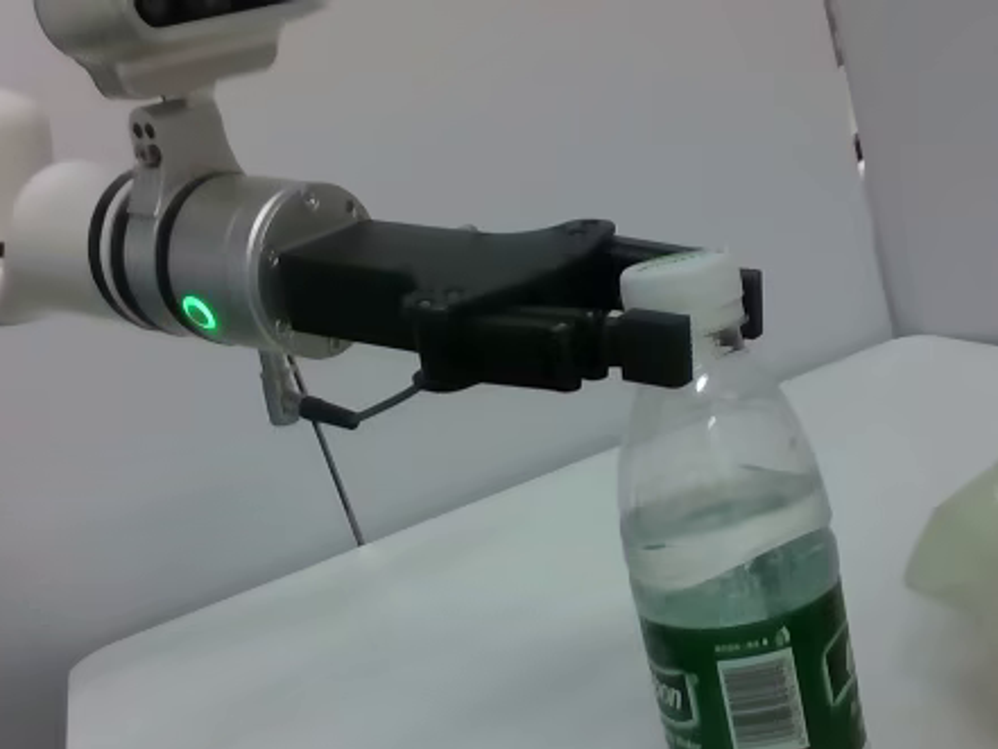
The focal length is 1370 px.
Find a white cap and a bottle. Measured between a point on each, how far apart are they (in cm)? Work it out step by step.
White cap: pixel (695, 283), depth ≈ 36.7 cm
Bottle: pixel (729, 548), depth ≈ 36.7 cm
Difference in the image plane ≈ 7.2 cm
Depth difference = 36.7 − 36.7 = 0.0 cm
Total distance = √(difference in the image plane² + depth difference²) = √(7.2² + 0.0²) = 7.2 cm
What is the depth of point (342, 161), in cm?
81.2
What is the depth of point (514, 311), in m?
0.377
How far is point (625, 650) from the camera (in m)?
0.618
